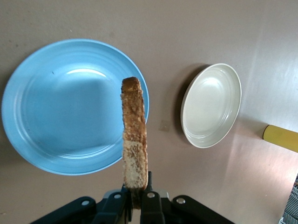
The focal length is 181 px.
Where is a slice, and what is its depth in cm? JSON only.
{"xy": [134, 145], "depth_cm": 12.4}
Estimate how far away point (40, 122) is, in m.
0.246
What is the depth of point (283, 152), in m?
0.826
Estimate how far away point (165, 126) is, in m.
0.385
